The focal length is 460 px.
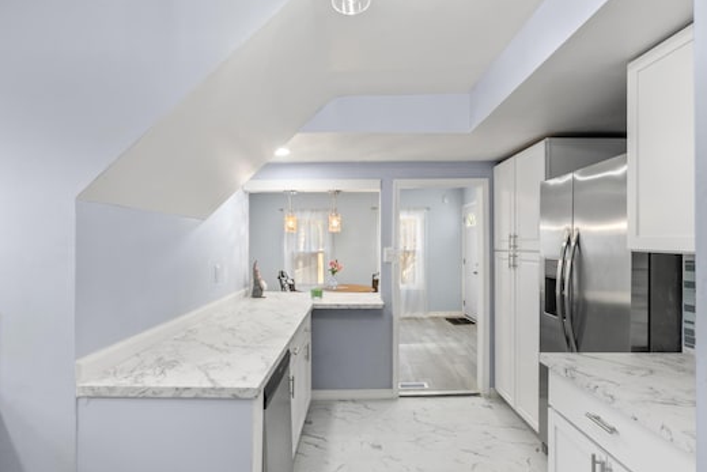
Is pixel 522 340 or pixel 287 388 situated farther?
pixel 522 340

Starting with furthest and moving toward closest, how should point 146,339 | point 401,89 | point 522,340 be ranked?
point 522,340 → point 401,89 → point 146,339

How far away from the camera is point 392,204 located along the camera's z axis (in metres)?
4.06

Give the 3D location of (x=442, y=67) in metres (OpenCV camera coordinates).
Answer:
(0.46, -0.86, 2.37)

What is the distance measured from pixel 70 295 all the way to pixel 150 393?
459mm

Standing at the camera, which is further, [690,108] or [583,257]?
[583,257]

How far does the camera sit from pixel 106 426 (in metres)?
1.65

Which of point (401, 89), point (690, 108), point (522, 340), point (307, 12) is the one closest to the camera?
point (690, 108)

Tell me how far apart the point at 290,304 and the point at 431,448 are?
154 centimetres

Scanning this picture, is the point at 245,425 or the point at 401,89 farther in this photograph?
the point at 401,89

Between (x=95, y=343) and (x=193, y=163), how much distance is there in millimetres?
868

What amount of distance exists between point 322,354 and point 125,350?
7.39 feet

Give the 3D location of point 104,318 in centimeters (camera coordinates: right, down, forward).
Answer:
(-100, 33, 187)

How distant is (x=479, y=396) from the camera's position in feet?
13.2

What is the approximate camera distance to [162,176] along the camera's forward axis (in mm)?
2046

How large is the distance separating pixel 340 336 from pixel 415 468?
4.86 feet

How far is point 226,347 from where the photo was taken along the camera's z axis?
223 cm

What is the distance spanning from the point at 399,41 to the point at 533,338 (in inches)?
84.7

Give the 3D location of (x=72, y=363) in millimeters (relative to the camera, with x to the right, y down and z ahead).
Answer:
(-1008, 460, 1666)

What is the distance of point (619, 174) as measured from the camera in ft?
6.87

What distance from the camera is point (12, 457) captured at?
1664 millimetres

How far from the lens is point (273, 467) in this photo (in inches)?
73.9

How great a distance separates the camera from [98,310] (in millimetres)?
1833
